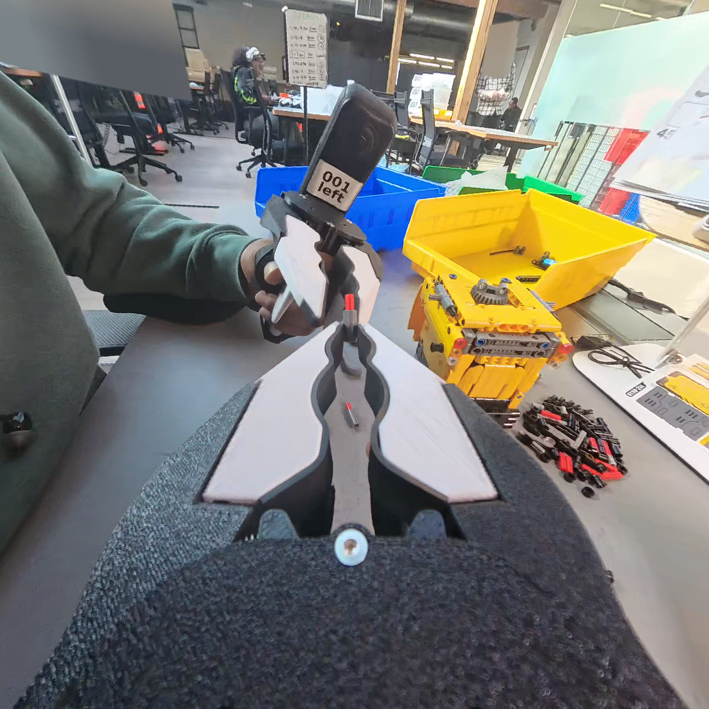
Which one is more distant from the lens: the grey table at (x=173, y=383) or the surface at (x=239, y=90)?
The surface at (x=239, y=90).
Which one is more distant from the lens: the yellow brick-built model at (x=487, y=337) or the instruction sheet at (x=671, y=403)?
The instruction sheet.
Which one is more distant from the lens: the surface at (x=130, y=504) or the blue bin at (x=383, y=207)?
The blue bin at (x=383, y=207).
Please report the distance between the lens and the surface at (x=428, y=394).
9.1 cm.
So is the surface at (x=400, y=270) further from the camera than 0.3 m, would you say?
Yep.
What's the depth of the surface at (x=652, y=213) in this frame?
27.7 cm.
